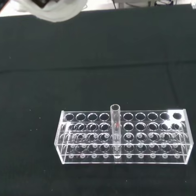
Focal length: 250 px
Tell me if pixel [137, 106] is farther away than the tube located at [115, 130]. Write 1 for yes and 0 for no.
1
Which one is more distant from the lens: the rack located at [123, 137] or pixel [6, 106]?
Pixel [6, 106].
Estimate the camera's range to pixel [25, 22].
About 927mm.
